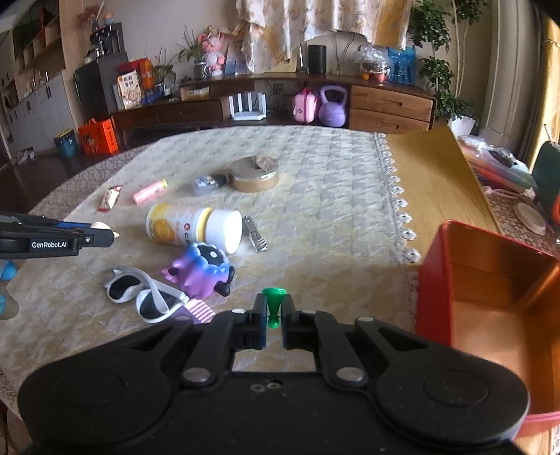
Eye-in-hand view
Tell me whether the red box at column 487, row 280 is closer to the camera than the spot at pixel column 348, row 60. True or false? true
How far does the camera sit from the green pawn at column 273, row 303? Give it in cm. 12.9 centimetres from the camera.
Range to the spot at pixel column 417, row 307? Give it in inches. 8.2 inches, roughly.
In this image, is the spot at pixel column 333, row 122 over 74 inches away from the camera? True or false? false
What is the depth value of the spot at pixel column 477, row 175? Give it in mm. It's about 388 millimetres away.
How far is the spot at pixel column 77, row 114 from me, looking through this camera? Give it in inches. Somewhere near 76.5 inches.
